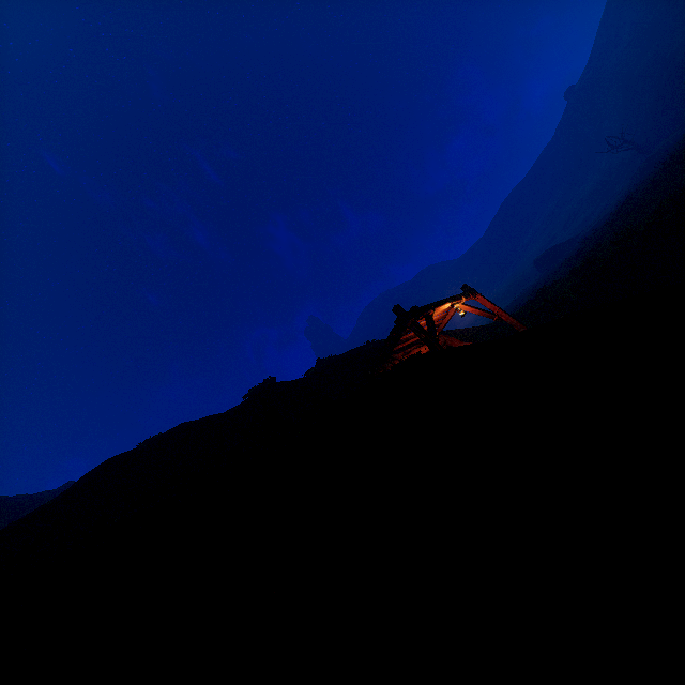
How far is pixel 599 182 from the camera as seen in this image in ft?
194

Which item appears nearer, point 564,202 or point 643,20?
point 643,20

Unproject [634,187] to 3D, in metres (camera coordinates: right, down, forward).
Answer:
(31.88, -16.91, 37.44)

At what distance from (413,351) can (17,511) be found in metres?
32.9

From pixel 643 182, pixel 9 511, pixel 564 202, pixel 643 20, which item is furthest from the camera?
pixel 564 202

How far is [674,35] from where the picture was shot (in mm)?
47781

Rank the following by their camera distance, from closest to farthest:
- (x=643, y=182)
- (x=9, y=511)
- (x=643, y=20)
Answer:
(x=9, y=511) < (x=643, y=182) < (x=643, y=20)

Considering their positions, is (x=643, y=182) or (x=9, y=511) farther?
(x=643, y=182)

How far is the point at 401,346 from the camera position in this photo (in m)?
12.1

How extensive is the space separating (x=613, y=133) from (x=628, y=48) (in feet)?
43.8

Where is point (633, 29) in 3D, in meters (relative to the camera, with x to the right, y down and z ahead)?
(50.32, -54.22, 59.31)

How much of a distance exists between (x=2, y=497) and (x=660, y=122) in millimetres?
84880

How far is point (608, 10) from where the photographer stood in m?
68.1

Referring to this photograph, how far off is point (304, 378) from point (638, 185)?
134 feet

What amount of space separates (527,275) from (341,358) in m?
55.8

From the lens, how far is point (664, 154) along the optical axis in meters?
36.8

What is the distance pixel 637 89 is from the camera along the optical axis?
174ft

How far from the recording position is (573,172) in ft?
256

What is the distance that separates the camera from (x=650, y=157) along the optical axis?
40938 mm

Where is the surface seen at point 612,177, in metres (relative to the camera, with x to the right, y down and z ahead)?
(44.26, -27.08, 56.09)

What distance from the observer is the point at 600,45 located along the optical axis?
70.4 metres

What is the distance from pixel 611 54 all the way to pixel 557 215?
1155 inches

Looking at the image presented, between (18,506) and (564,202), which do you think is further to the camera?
(564,202)
